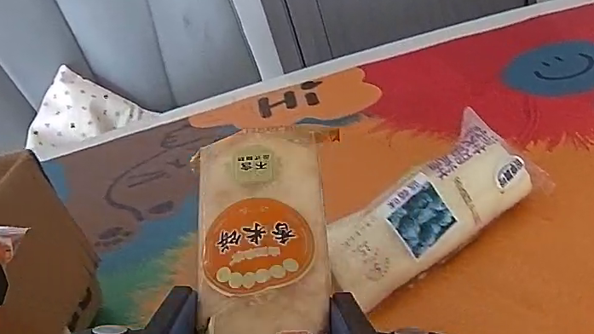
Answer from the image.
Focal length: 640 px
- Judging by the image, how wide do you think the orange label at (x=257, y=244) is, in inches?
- approx. 1.0 in
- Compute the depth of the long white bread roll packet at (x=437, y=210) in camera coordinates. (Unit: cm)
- approx. 28.2 cm
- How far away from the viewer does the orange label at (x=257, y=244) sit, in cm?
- approx. 14.4 cm
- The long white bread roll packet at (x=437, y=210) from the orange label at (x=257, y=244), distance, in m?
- approx. 0.161 m
